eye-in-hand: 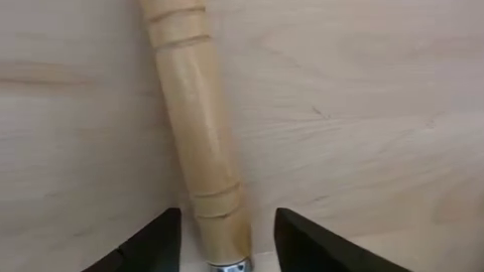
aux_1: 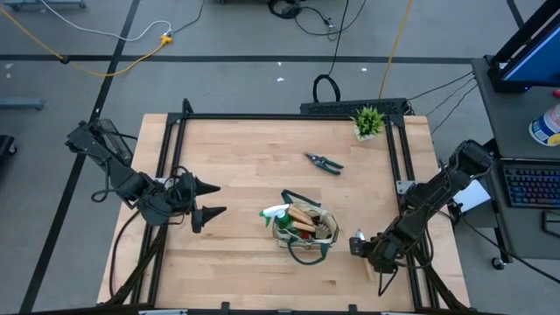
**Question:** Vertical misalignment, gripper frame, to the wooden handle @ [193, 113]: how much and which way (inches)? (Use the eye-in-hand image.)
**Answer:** About 1.5 in up.

